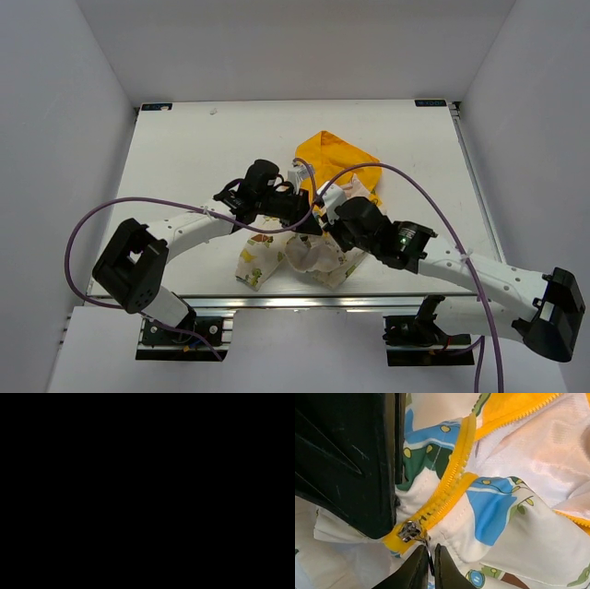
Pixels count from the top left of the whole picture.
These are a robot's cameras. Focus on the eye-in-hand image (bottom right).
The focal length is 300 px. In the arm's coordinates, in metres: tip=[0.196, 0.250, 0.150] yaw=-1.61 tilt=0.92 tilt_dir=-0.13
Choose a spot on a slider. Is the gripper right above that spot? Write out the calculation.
Slider: at (410, 531)
Where the gripper would land: (431, 552)
Offset right in the image ~ -0.010 m
Offset up in the image ~ 0.011 m
Image right, in the arm's axes = (cos(yaw), sin(yaw)) = (cos(-1.61), sin(-1.61)) = (-0.039, -0.999)
Image up, in the arm's axes = (-sin(yaw), cos(yaw)) = (0.999, -0.039)
Move = offset right * image right + offset up * image up = -0.010 * (-0.039, -0.999) + 0.011 * (0.999, -0.039) = (0.011, 0.010) m
Target = tip + move = (0.196, 0.250) + (0.011, 0.010) = (0.207, 0.260) m
Length of the move = sqrt(0.011**2 + 0.010**2) = 0.015 m
Lined up (within 0.02 m)? 0.015 < 0.02, so yes
